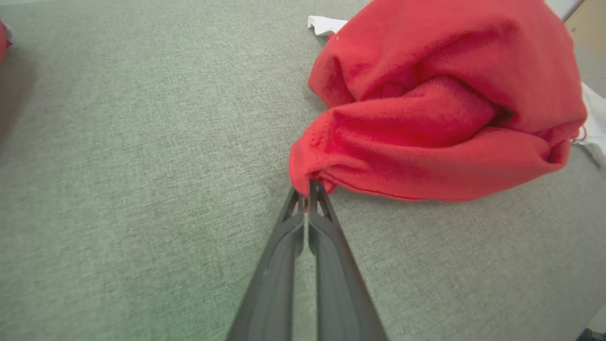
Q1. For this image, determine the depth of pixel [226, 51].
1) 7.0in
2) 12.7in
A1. 1

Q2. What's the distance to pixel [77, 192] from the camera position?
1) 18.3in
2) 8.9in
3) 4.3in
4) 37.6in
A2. 3

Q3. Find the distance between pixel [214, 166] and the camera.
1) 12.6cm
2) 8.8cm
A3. 1

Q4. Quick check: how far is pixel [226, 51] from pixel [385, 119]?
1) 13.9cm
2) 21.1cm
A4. 1

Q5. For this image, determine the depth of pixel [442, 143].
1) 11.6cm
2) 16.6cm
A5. 1

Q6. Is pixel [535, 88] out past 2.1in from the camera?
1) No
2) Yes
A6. 2

